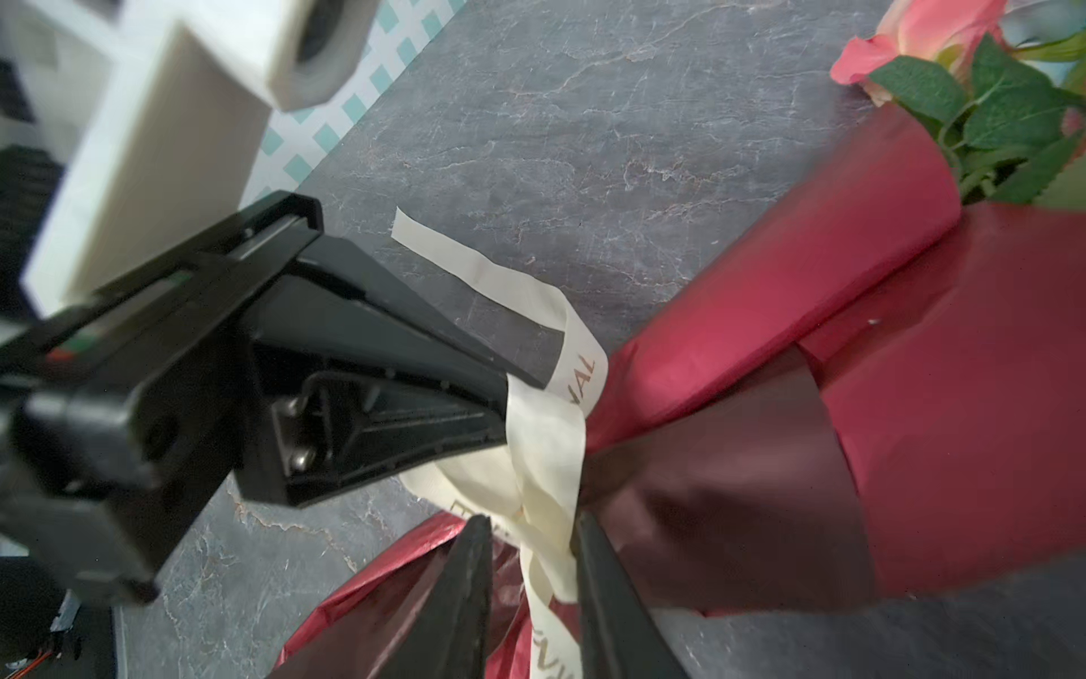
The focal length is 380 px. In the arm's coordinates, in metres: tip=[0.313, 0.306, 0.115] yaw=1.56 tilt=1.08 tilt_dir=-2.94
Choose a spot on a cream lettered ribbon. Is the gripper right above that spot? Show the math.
Cream lettered ribbon: pixel (518, 482)
Going straight down, the gripper lands at: (562, 549)
Error right in the picture ≈ -0.011 m
Error up in the picture ≈ 0.018 m
Picture right, in the arm's axes = (cos(yaw), sin(yaw)) = (cos(1.56), sin(1.56)) = (0.011, 1.000)
Picture up, in the arm's axes = (-sin(yaw), cos(yaw)) = (-1.000, 0.011)
Move = error right × picture right + error up × picture up = -0.011 × (0.011, 1.000) + 0.018 × (-1.000, 0.011) = (-0.018, -0.011) m
New position = tip + move = (0.313, 0.306) + (-0.018, -0.011) = (0.295, 0.295) m
Distance to move = √((-0.018)² + (-0.011)²) = 0.021 m
Lined up (within 0.02 m)? 0.021 ≥ 0.02, so no
